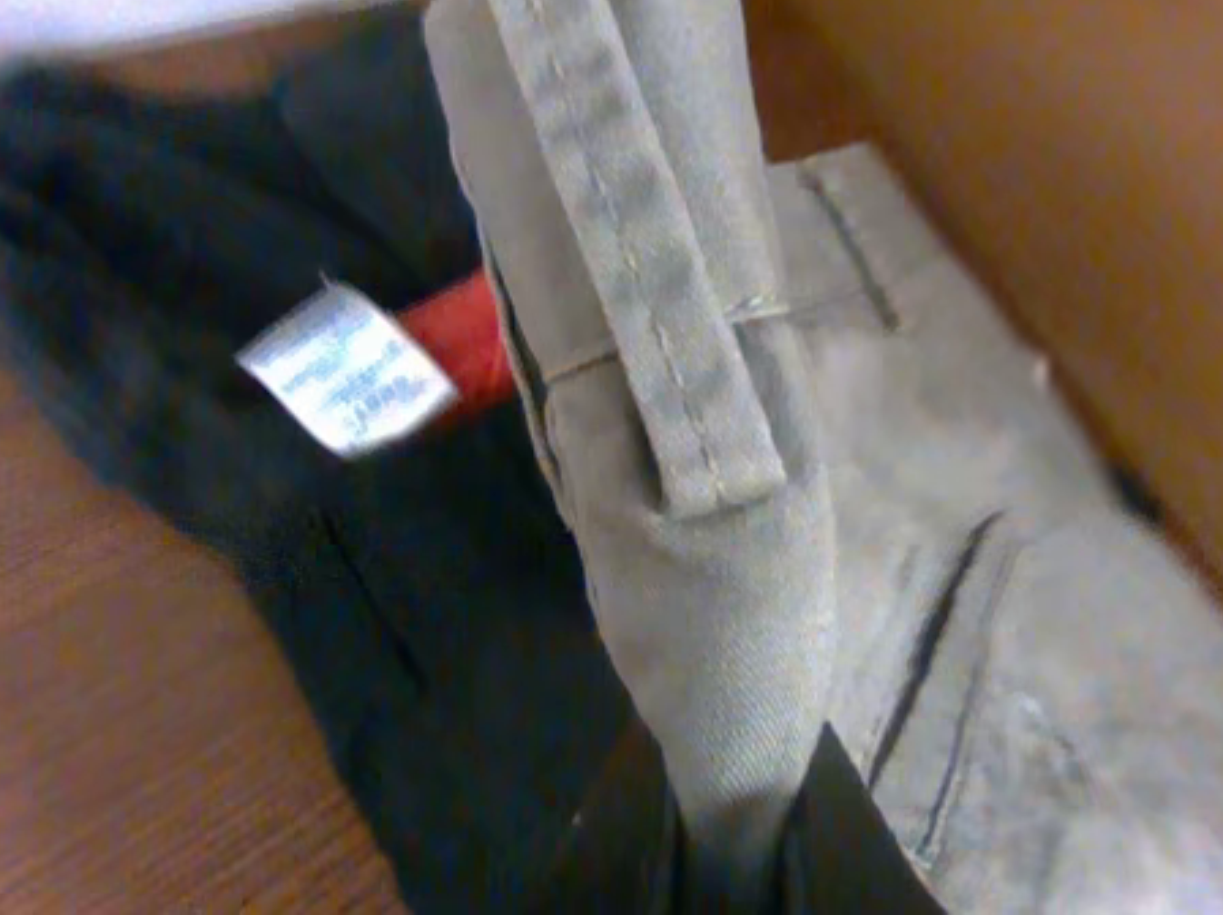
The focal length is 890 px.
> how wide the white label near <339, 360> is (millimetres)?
40 millimetres
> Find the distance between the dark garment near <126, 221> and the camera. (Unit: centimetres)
22.4 centimetres
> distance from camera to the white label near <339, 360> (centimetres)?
21.4 centimetres
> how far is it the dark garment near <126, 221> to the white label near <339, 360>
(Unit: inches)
2.8 inches
